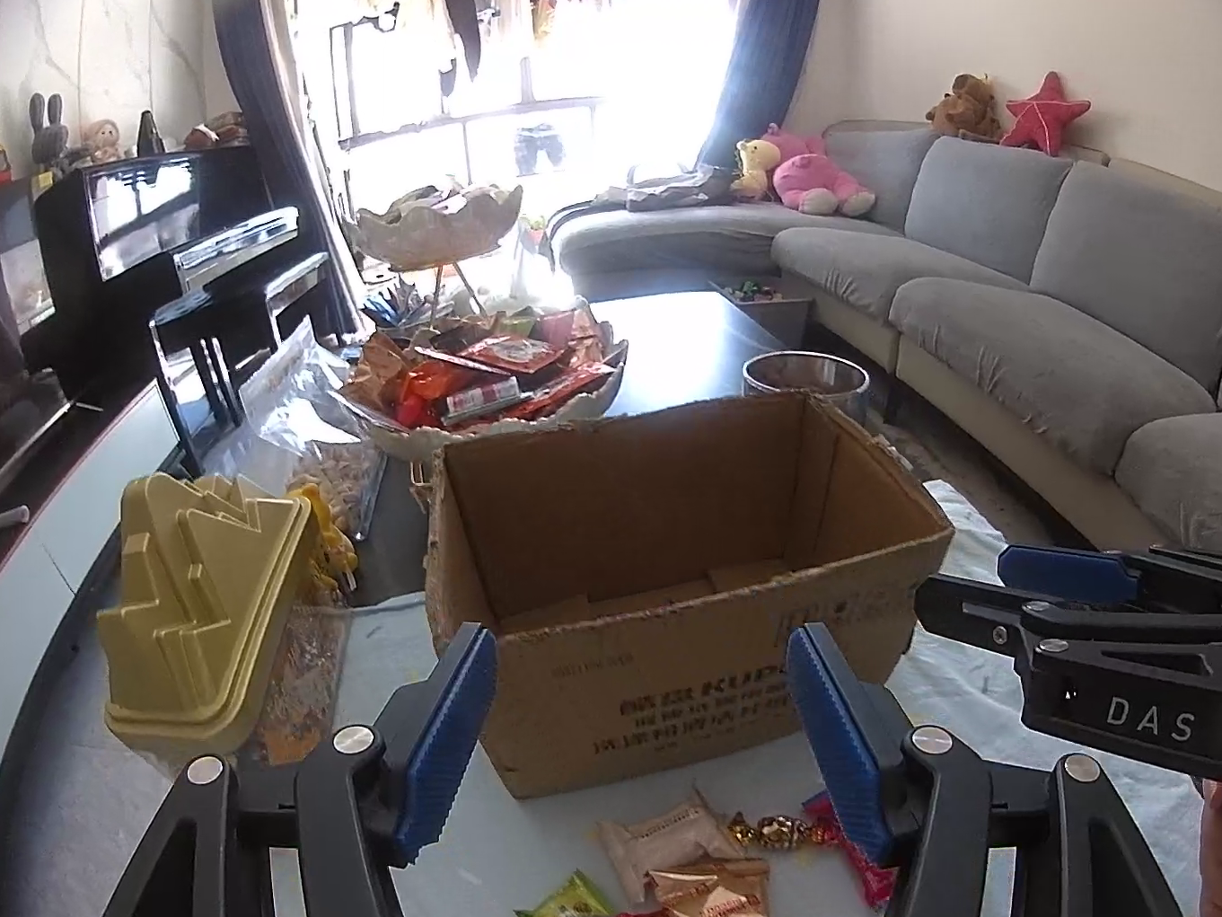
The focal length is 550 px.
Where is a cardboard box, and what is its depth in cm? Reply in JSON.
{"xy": [640, 562], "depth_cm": 37.7}
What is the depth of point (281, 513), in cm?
32.1
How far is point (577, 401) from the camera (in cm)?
43.0
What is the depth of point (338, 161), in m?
2.984
